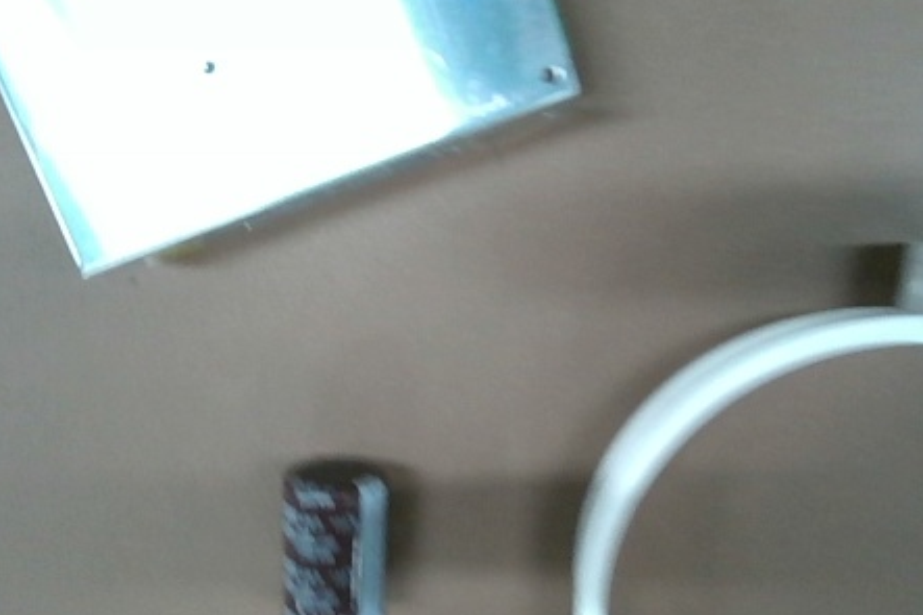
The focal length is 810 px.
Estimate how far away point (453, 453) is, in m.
0.243
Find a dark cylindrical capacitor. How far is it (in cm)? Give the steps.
Position in the image: (334, 522)
Endpoints: (284, 550), (384, 550)
Span in pixels = 384 - 284 = 100 px
True span ~ 2.8 cm
Distance = focal length * true span / span in pixels = 810 * 2.8 / 100 = 22.7 cm
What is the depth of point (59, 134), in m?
0.191
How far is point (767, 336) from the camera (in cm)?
22.3
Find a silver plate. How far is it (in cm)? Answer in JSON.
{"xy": [217, 38], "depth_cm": 18.4}
